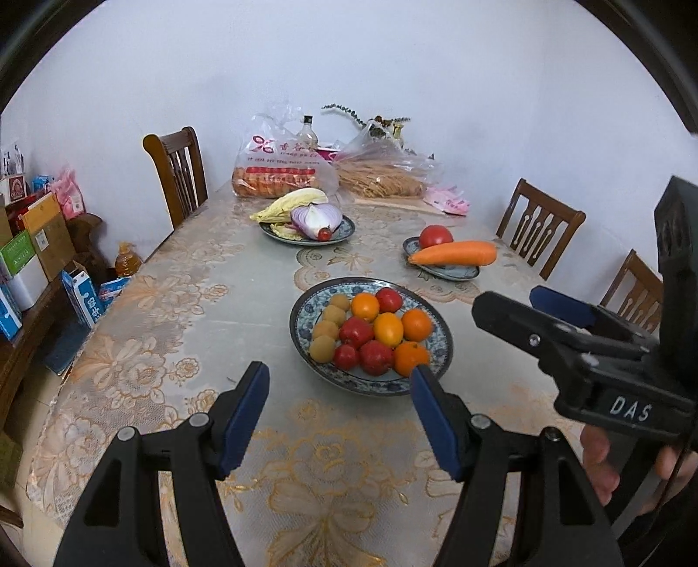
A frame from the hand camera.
distance from pixel [404, 354] to pixel [341, 250], in centimetres? Answer in a sentence. Answer: Measured point to point, pixel [404, 354] and pixel [341, 250] are 25.3 cm apart.
Is it the case that pixel [404, 354] lies farther from the camera than pixel [117, 200]? Yes or no? Answer: no
I'd like to know which is nearer the camera: pixel [284, 308] or pixel [175, 446]. Answer in a sentence. Answer: Comparing how far pixel [284, 308] and pixel [175, 446] are from the camera, the nearer is pixel [175, 446].
hey which is further back, pixel [160, 102] or pixel [341, 250]
Answer in a sentence. Answer: In this photo, of pixel [160, 102] and pixel [341, 250], the more distant one is pixel [160, 102].
Pixel [161, 388] closer than 13 cm to the lens? Yes or no? Answer: no
How far would I have to move to get from pixel [284, 308] to pixel [160, 102] in a straight line, in centimetres? Answer in a sentence. Answer: Going straight from pixel [284, 308] to pixel [160, 102] covers 131.1 cm.
What's the straight distance from pixel [175, 446] over to pixel [117, 200], in centimetres? Answer in a sentence. Answer: Pixel [175, 446] and pixel [117, 200] are 164.3 cm apart.
